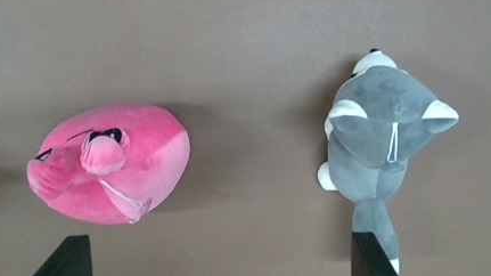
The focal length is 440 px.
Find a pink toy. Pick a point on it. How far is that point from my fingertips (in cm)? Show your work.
Where the fingertips would meet: at (222, 241), depth: about 16.4 cm
Pink toy: at (113, 161), depth: about 43.7 cm
Forward = object depth - fingertip depth = 43.7 - 16.4 = 27.3 cm
Right of the fingertips: about -12.6 cm
Down from the fingertips: about 2.0 cm
Distance = sqrt(forward^2 + right^2 + down^2) = sqrt(27.3^2 + (-12.6)^2 + 2.0^2) = 30.1 cm
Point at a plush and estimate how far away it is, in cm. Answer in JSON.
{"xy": [383, 118], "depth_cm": 47.0}
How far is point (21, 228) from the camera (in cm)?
63.4
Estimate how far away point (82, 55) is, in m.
0.620
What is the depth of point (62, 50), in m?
0.620
